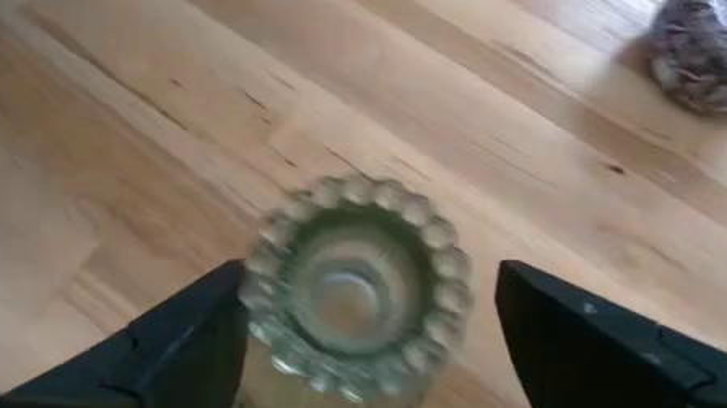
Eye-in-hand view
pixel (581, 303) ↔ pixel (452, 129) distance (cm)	13
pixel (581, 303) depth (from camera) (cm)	9
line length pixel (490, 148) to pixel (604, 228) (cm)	5
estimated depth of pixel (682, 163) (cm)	21
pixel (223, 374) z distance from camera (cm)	9
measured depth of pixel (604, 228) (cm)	19
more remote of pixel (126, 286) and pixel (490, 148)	pixel (490, 148)
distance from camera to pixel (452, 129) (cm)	20
